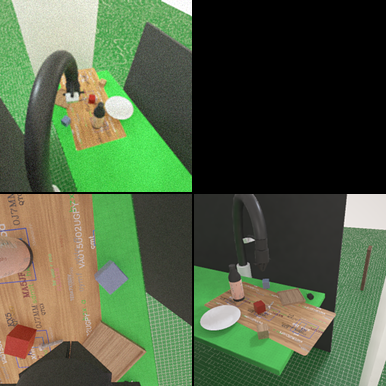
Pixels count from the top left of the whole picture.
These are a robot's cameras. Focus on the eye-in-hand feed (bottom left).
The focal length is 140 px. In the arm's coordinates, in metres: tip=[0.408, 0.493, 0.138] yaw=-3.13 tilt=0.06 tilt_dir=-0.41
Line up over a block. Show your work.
Block: at (110, 277)
Spot straight below the gripper: (79, 298)
Gap right in the image ≈ 0.053 m
Gap up in the image ≈ 0.054 m
Image right, in the arm's axes = (cos(yaw), sin(yaw)) = (cos(-3.13), sin(-3.13)) = (-1.000, -0.012)
Image up, in the arm's axes = (-sin(yaw), cos(yaw)) = (0.012, -1.000)
Move = gap right · image right + gap up · image up = 0.053 · (-1.000, -0.012) + 0.054 · (0.012, -1.000) = (-0.052, -0.055) m
New position = tip + move = (0.408, 0.493) + (-0.052, -0.055) = (0.356, 0.438) m
Distance to move = √((-0.052)² + (-0.055)²) = 0.076 m
Lined up already (within 0.02 m)? 0.076 ≥ 0.02, so no
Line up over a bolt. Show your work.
Bolt: at (49, 344)
Spot straight below the gripper: (79, 298)
Gap right in the image ≈ -0.063 m
Gap up in the image ≈ -0.101 m
Image right, in the arm's axes = (cos(yaw), sin(yaw)) = (cos(-3.13), sin(-3.13)) = (-1.000, -0.012)
Image up, in the arm's axes = (-sin(yaw), cos(yaw)) = (0.012, -1.000)
Move = gap right · image right + gap up · image up = -0.063 · (-1.000, -0.012) + (-0.101) · (0.012, -1.000) = (0.062, 0.102) m
New position = tip + move = (0.408, 0.493) + (0.062, 0.102) = (0.470, 0.595) m
Distance to move = √(0.062² + 0.102²) = 0.119 m
Lined up already (within 0.02 m)? 0.119 ≥ 0.02, so no
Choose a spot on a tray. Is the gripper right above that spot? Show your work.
Tray: at (113, 349)
Spot straight below the gripper: (79, 298)
Gap right in the image ≈ 0.075 m
Gap up in the image ≈ -0.115 m
Image right, in the arm's axes = (cos(yaw), sin(yaw)) = (cos(-3.13), sin(-3.13)) = (-1.000, -0.012)
Image up, in the arm's axes = (-sin(yaw), cos(yaw)) = (0.012, -1.000)
Move = gap right · image right + gap up · image up = 0.075 · (-1.000, -0.012) + (-0.115) · (0.012, -1.000) = (-0.076, 0.114) m
New position = tip + move = (0.408, 0.493) + (-0.076, 0.114) = (0.332, 0.607) m
Distance to move = √((-0.076)² + 0.114²) = 0.137 m
Lined up (within 0.02 m)? 0.137 ≥ 0.02, so no
